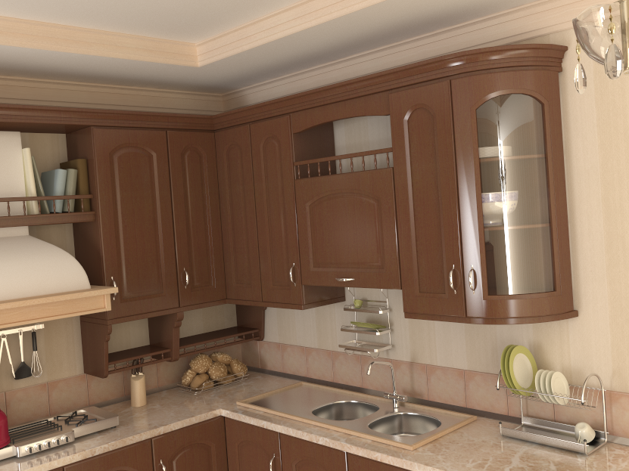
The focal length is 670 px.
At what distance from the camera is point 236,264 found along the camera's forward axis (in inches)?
141

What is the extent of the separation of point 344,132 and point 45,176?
1.47 meters

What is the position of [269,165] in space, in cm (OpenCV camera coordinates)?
(-23, -35, 334)

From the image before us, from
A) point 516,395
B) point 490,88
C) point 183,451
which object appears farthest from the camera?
point 183,451

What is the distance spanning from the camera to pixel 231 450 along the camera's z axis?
3.24m

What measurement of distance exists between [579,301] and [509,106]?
788 millimetres

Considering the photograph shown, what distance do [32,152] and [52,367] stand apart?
1058 mm

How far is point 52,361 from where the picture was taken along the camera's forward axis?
3288mm

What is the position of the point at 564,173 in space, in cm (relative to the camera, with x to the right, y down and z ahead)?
(94, -23, 254)

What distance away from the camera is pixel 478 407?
2.92 meters

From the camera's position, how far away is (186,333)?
12.6 ft

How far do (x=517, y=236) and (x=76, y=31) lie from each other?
1967mm

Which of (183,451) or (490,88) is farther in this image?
(183,451)

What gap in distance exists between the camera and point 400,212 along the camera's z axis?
9.08 ft

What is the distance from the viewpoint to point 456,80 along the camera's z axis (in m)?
2.53

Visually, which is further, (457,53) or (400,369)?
(400,369)

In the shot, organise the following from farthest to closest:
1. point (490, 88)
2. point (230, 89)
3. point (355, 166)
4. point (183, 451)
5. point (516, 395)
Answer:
point (230, 89)
point (355, 166)
point (183, 451)
point (516, 395)
point (490, 88)

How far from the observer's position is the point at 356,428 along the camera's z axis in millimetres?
2835

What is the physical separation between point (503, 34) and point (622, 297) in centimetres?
111

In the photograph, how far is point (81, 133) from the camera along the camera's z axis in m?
3.23

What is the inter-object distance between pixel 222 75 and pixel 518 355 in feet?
6.54

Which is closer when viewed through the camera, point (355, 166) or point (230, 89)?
point (355, 166)

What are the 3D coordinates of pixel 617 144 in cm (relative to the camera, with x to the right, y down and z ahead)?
(109, -33, 243)
